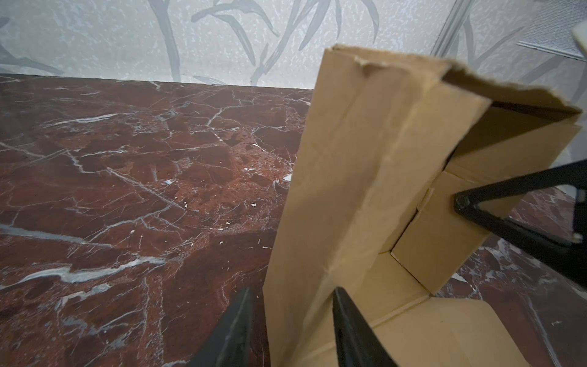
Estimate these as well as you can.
[request] what depth is point (150, 223) at
I need it in inches. Round it. Reply in plain English.
[reply] Depth: 9in.
[request] Taking 5.7in as the threshold, is point (159, 247) beyond it from the camera? (Y/N)
[reply] Y
[request] is the camera less than 10in away from point (462, 182)
(Y/N)
[reply] Y
[request] I want to know how far point (462, 182) is from point (150, 223). I need it in inches. Round it. Reply in plain English.
[reply] 12in
[request] How far into the scene is point (205, 63), counting from the camera? I need it in inches. Round it. Reply in plain English.
[reply] I'd say 22in.
[request] What's the camera's distance to point (431, 351)? I need it in inches. Round it. Reply in plain English.
[reply] Estimated at 7in.
[request] the depth at point (400, 329)? I need it in inches. Round it. Reply in plain English.
[reply] Its depth is about 7in.
[request] How far back from the lens is point (527, 20)? I need it in inches. Round it. Reply in plain English.
[reply] Point (527, 20) sits about 20in away.
